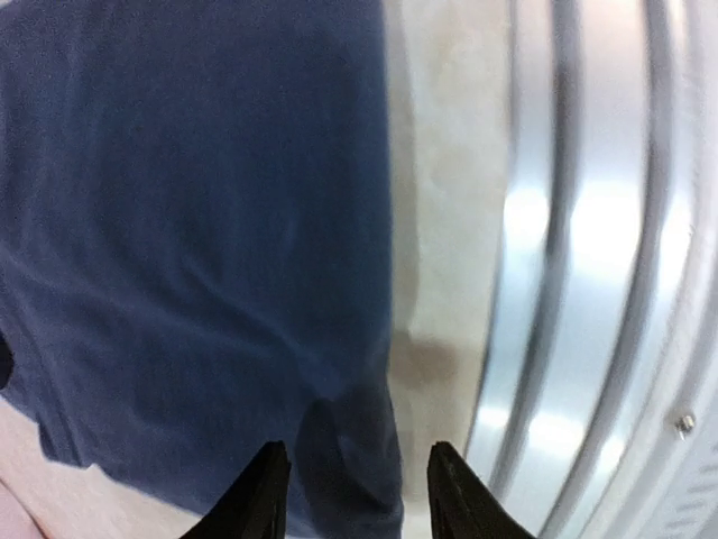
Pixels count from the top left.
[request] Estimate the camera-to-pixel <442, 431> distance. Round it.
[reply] Around 4 inches.
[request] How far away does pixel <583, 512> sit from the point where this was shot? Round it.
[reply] 4 inches from the camera.
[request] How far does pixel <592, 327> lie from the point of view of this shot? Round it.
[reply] I'd say 4 inches.
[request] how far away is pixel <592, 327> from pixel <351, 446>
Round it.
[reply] Straight line: 3 inches.
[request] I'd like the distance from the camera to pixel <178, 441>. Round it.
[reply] It's 5 inches away.
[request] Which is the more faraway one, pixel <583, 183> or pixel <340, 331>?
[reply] Pixel <340, 331>, I'd say.
